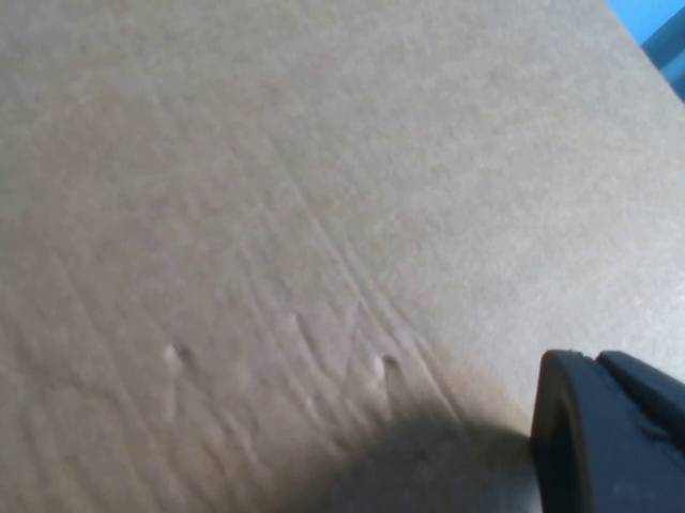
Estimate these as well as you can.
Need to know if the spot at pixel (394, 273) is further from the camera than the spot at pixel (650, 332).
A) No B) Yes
A

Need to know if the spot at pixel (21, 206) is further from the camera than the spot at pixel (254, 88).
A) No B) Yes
A

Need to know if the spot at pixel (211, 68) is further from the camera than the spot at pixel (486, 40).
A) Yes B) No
B

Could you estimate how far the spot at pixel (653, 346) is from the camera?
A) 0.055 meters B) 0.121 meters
B

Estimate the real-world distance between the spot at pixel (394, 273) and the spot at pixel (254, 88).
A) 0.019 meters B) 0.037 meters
B

